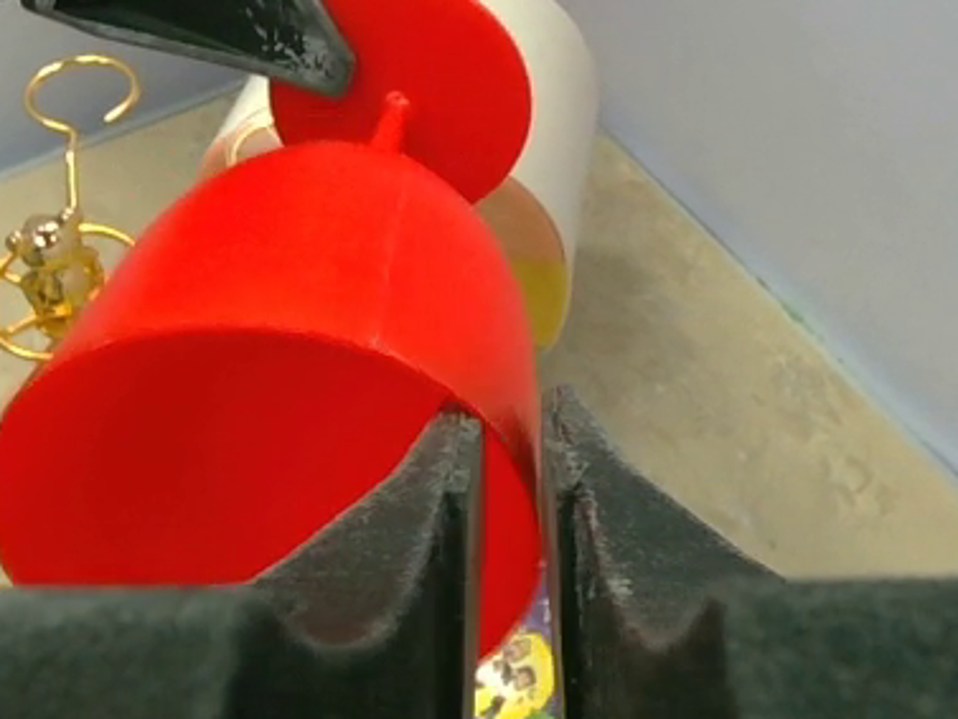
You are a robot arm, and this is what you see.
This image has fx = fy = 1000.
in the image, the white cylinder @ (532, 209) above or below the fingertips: above
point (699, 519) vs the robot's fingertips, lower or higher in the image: lower
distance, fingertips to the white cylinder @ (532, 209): 15.7 inches
